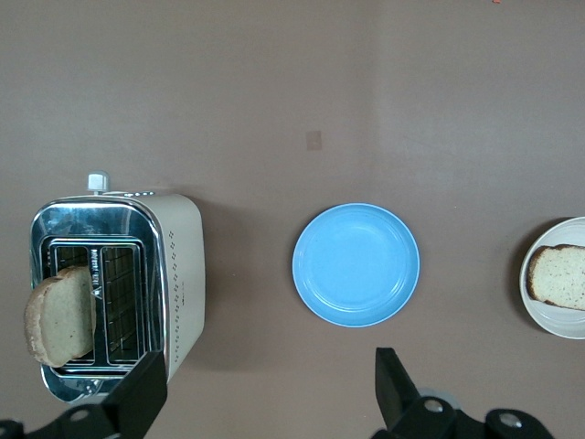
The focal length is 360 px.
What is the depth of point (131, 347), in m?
0.43
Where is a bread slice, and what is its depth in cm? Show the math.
Pixel: (59, 313)
Endpoints: (59, 271), (59, 366)
Size in pixels = 366 - 271 = 95 px
Actual size ≈ 10.2 cm
Depth = focal length · actual size / size in pixels = 360 · 10.2 / 95 = 38.7 cm
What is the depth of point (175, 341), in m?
0.43
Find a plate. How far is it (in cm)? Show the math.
Pixel: (356, 261)
Endpoints: (292, 265), (419, 265)
Size in pixels = 419 - 292 = 127 px
Actual size ≈ 19.6 cm
Depth = focal length · actual size / size in pixels = 360 · 19.6 / 127 = 55.6 cm
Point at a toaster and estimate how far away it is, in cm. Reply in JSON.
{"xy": [139, 240], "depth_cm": 39.0}
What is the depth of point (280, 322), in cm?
58.7
